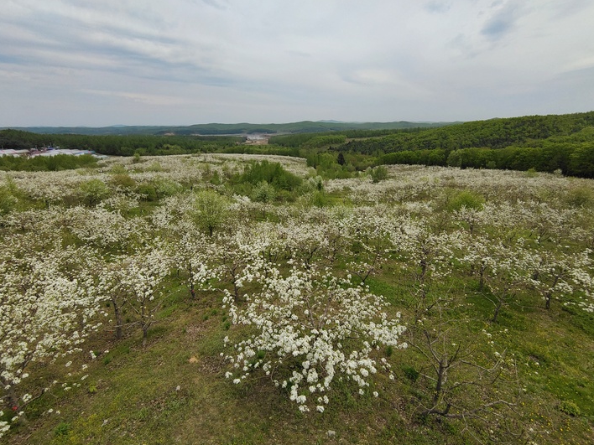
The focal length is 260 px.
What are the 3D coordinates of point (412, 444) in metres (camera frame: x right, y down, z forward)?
(5.09, 9.82, 11.70)

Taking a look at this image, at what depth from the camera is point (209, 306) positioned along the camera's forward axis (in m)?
22.1

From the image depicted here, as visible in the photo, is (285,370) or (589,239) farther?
(589,239)

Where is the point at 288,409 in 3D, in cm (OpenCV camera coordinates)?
(-45, 940, 1323)

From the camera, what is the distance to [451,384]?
566 inches

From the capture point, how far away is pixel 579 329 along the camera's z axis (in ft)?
63.0

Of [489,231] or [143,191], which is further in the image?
[143,191]

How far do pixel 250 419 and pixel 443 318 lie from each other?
50.3 ft

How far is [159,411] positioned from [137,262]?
10.7 meters

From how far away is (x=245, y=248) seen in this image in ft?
70.7

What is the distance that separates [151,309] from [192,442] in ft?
42.9

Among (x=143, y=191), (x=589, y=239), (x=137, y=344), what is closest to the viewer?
(x=137, y=344)

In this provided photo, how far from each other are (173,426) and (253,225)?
22224 millimetres

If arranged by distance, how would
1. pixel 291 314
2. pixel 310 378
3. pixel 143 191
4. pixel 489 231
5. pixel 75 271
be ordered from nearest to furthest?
pixel 310 378, pixel 291 314, pixel 75 271, pixel 489 231, pixel 143 191

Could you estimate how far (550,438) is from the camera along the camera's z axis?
39.8ft

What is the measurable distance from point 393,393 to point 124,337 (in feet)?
59.4

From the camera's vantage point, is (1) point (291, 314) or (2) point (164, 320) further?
(2) point (164, 320)

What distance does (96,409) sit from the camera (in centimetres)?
1315

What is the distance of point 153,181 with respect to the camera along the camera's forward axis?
64622 millimetres

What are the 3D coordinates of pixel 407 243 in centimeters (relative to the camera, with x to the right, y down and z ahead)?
(1056, 199, 2496)

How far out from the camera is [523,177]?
65.2 metres

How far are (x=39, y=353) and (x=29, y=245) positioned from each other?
1941cm

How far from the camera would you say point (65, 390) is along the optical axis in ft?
46.5
